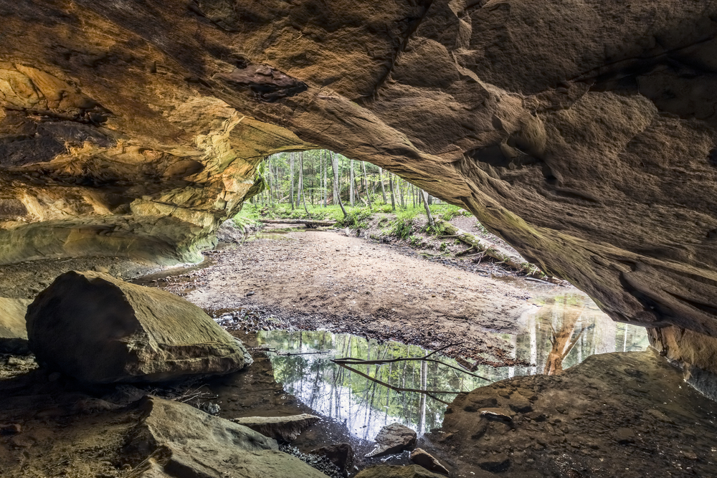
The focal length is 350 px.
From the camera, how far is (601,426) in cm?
414

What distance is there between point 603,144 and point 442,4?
5.10 ft

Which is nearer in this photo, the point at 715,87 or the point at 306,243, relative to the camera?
the point at 715,87

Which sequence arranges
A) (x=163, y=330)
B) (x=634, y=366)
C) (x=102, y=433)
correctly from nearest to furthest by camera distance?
1. (x=102, y=433)
2. (x=163, y=330)
3. (x=634, y=366)

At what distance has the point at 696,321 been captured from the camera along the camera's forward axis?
4.30 metres

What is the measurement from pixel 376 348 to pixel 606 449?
3.58 meters

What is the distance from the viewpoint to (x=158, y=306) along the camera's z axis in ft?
16.3

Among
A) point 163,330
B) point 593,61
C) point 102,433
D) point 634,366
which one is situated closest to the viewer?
point 593,61

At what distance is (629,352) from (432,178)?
470 cm

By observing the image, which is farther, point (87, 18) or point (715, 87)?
point (87, 18)

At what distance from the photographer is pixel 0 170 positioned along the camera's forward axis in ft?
20.7

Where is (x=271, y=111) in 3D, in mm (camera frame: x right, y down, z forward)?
(-1050, -1539, 4262)

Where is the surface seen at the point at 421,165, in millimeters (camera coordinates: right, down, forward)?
(914, -1063, 5090)

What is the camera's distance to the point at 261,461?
10.2ft

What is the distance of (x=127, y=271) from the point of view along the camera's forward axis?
1034 centimetres

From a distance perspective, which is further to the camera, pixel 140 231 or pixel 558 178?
pixel 140 231

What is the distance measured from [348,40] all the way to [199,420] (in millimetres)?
3777

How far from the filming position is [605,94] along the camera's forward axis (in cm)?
232

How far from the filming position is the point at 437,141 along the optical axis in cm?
376

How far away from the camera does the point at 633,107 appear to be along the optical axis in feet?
7.42

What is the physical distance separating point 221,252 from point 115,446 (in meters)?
12.2

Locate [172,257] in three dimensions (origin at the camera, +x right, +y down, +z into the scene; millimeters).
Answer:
(-6316, 633, 12000)

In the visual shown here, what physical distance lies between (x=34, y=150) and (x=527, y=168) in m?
7.60
